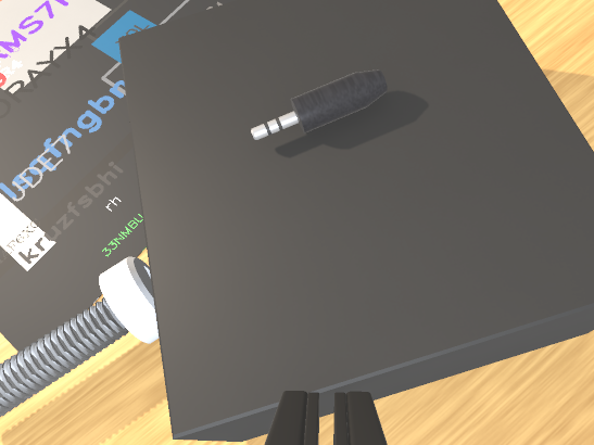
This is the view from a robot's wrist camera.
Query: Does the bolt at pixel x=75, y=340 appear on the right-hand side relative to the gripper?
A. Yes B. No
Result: B
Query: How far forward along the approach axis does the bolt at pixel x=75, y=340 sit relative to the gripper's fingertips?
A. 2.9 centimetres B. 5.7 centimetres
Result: B
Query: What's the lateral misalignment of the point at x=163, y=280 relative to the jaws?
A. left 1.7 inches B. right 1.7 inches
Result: A
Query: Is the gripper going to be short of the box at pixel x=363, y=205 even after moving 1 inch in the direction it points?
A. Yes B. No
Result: A
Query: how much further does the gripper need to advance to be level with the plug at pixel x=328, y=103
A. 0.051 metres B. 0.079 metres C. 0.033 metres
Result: A
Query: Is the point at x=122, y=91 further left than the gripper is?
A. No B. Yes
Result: B
